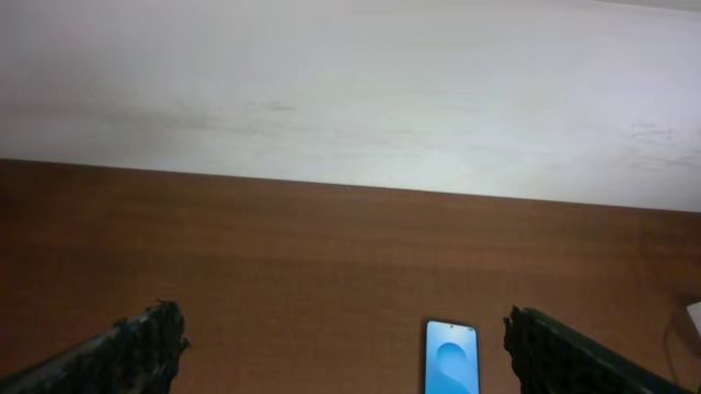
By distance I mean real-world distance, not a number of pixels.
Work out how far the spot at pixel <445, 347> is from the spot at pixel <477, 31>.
about 0.414 m
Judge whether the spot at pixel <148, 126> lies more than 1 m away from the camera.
no
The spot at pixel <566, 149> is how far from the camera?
about 0.561 m
